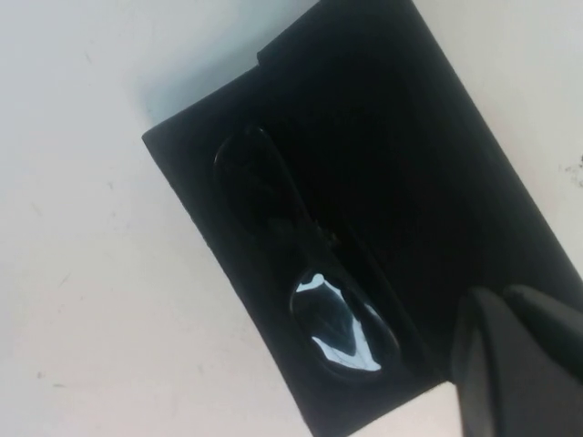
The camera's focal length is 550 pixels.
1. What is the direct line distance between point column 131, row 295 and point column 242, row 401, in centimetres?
9.2 centimeters
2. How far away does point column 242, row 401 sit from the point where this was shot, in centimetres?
32.3 centimeters
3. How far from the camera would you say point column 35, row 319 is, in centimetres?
34.0 centimeters
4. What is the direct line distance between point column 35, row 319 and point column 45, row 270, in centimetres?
3.0 centimeters
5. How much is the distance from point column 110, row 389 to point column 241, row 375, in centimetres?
8.1 centimeters
